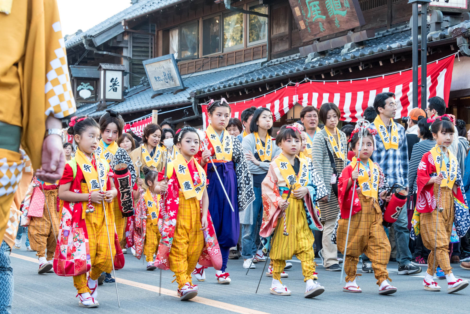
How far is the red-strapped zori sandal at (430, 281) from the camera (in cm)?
562.1
